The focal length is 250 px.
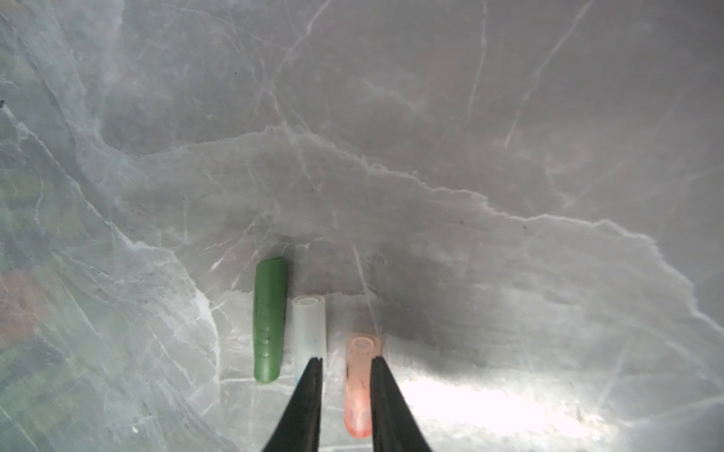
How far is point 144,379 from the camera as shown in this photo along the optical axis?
17.1 cm

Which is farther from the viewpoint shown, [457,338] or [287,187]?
[287,187]

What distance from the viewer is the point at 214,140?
139 millimetres

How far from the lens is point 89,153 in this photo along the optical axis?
6.91 inches

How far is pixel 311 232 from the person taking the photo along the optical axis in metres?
0.123

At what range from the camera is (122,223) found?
0.168 m

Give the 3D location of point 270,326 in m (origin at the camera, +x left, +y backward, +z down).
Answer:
(0.037, -0.121, 0.043)

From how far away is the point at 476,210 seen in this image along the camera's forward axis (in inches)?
3.88

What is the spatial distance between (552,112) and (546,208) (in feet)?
0.104

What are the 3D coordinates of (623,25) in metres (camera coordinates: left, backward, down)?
(-0.089, -0.082, -0.061)

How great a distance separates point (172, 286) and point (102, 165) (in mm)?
96

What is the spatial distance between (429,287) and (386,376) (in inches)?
1.57

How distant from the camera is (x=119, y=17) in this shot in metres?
0.157

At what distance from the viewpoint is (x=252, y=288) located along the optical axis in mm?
137

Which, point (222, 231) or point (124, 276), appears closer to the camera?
point (222, 231)

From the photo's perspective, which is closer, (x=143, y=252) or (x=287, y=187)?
(x=287, y=187)

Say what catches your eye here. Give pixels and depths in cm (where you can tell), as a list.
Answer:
- grey marble-patterned table [510,118]: 9.3 cm
- green cap [269,320]: 12.1 cm
- clear frosted cap [309,329]

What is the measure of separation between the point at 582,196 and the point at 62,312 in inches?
13.18
